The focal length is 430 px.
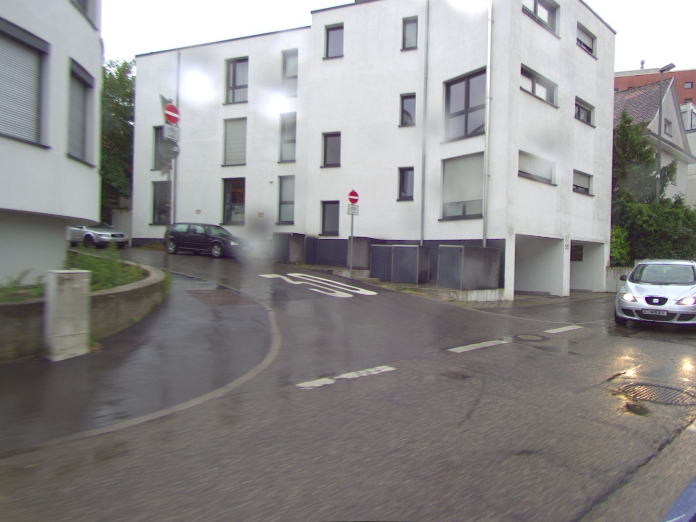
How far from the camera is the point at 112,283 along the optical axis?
7495mm

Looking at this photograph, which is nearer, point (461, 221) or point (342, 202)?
point (461, 221)

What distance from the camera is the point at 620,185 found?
21.4 metres

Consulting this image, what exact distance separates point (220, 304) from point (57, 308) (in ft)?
10.2

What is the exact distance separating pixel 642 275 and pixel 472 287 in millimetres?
4446

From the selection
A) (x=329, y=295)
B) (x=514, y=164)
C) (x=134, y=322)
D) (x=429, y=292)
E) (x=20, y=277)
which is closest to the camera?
(x=134, y=322)

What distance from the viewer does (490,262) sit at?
1304cm

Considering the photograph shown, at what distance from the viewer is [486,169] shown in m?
14.3

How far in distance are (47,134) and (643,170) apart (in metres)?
22.8

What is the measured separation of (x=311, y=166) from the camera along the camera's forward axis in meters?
18.5

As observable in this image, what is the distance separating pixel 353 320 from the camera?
8517 millimetres

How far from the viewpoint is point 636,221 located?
20.0 m

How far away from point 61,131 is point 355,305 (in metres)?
6.60

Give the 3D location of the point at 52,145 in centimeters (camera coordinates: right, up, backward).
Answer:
(-517, 194, -781)

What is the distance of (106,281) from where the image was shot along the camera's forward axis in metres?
7.11

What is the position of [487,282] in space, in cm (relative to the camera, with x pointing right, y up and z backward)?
(427, -65, -1299)

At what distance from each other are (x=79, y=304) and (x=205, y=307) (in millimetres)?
2444

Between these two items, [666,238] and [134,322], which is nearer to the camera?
[134,322]

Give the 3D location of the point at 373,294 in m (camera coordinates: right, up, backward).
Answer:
(0.67, -0.85, -11.25)

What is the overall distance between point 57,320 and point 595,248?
788 inches

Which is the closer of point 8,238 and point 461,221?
point 8,238

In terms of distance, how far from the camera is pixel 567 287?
640 inches

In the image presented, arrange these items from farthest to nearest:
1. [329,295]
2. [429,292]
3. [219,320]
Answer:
[429,292] > [329,295] > [219,320]
